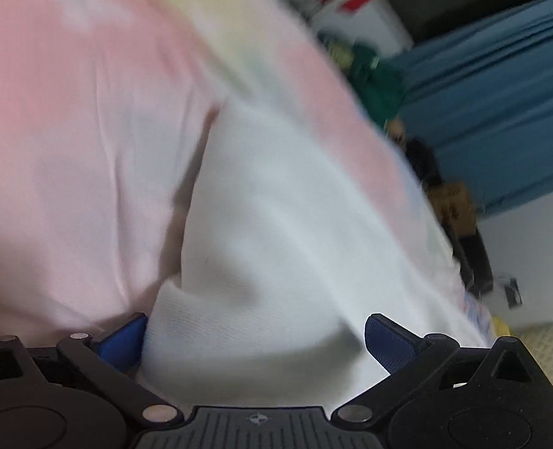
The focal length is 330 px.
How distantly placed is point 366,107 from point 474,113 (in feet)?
2.78

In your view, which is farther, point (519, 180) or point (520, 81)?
point (519, 180)

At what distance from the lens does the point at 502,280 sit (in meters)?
1.80

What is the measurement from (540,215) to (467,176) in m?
0.66

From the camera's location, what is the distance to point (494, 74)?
4.972 feet

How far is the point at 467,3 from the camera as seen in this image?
150.4cm

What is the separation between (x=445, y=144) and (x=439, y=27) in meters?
0.78

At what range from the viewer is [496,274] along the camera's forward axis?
1878 mm

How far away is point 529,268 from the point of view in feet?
5.66

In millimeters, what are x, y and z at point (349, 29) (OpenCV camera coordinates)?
(429, -1114, 1650)

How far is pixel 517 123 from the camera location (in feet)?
5.40

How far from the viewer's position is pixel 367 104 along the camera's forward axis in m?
1.46

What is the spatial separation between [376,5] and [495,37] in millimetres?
710

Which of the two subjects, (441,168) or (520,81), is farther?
(441,168)

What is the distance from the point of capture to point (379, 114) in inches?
60.80

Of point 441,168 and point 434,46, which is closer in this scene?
point 434,46

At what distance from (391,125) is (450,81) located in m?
0.48

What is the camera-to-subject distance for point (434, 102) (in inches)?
69.00

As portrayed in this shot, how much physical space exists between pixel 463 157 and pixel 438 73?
60.0 cm

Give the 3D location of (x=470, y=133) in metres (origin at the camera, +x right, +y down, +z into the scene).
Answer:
(1.231, -0.584, 1.810)

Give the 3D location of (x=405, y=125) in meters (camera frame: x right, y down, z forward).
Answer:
(0.801, -0.613, 1.896)
